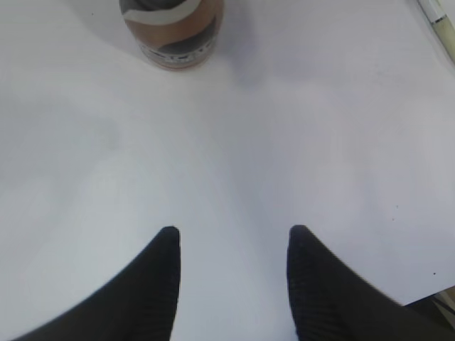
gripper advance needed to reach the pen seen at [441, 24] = 20.5 cm
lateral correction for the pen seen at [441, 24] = Right by 16.9 cm
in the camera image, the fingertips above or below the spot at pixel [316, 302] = Above
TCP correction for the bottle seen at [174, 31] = Left by 3.1 cm and up by 6.9 cm
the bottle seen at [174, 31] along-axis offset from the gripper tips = 9.3 cm
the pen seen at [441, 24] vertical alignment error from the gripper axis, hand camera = Up by 7.2 cm
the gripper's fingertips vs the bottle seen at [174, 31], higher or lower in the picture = Lower
